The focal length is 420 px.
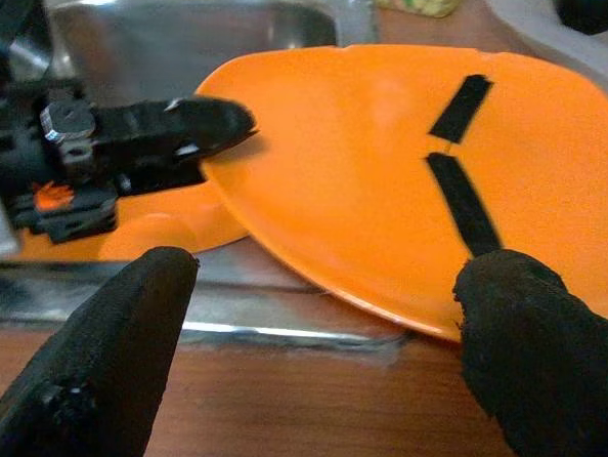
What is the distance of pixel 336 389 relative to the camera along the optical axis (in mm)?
138

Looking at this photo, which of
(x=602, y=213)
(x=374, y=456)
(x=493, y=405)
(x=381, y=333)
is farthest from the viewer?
(x=602, y=213)

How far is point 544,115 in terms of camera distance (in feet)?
0.768

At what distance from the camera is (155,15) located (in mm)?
450

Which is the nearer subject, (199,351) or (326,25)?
(199,351)

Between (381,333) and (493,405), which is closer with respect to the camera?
(493,405)

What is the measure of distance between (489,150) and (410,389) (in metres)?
0.137

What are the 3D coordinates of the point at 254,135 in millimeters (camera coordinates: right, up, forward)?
(-25, 47, 208)

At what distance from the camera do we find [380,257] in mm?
161

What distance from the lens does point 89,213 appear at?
0.162 m

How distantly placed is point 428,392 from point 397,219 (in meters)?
0.072

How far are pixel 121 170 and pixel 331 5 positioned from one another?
0.323 metres

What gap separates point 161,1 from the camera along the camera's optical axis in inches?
17.38

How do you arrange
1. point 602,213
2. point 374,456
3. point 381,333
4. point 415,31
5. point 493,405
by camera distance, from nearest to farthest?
point 493,405 < point 374,456 < point 381,333 < point 602,213 < point 415,31

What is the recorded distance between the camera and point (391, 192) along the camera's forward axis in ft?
0.627

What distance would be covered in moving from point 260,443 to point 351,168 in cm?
12.6

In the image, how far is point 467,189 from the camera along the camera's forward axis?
0.633 ft

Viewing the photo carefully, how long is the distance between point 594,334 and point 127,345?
7.6 cm

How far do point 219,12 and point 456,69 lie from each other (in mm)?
288

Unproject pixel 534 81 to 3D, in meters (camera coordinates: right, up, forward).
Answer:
(0.143, 0.091, 0.257)

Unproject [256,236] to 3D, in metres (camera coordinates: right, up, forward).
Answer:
(-0.018, -0.003, 0.155)

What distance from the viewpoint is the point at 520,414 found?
77 millimetres
